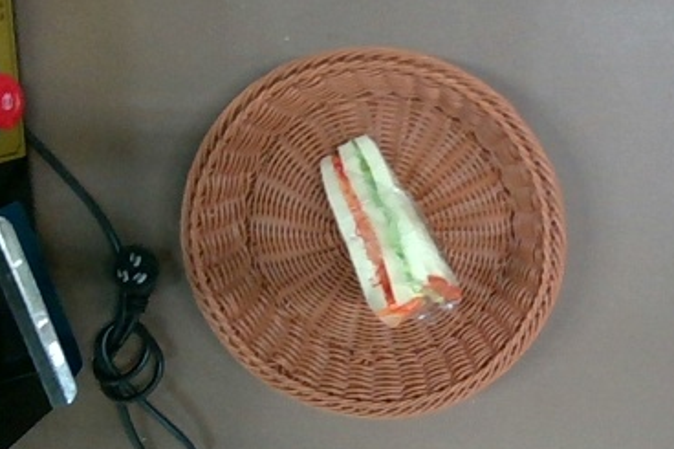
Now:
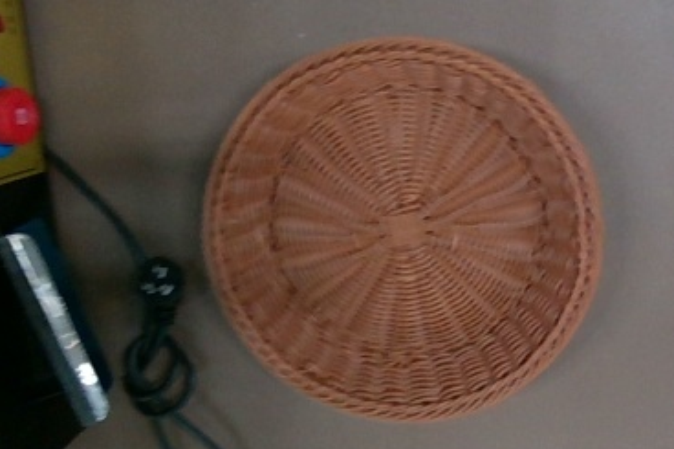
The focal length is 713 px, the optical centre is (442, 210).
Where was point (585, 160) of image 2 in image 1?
[552, 176]
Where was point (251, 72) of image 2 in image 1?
[236, 71]
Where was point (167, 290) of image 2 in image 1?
[141, 278]
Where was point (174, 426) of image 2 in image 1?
[141, 411]
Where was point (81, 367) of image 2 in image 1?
[53, 350]
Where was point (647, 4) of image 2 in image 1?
[620, 30]
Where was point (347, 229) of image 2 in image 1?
[321, 229]
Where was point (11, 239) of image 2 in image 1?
out of view
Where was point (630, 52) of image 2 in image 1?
[602, 74]
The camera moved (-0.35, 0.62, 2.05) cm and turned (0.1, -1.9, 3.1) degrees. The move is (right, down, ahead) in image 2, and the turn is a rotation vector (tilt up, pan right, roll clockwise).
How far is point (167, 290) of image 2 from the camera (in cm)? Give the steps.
In image 1: (141, 278)
Lens distortion: small
Without the rotation = (141, 278) rotated by (-0.1, 1.9, -3.1) degrees = (172, 294)
Disparity in x = 172 - 167 = 5 px, too small to triangulate
Estimated depth ≈ 56.3 cm
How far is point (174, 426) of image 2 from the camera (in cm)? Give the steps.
In image 1: (141, 411)
Lens distortion: small
Without the rotation = (141, 411) rotated by (-0.1, 1.9, -3.1) degrees = (179, 425)
Disparity in x = 179 - 174 = 5 px, too small to triangulate
Estimated depth ≈ 62.9 cm
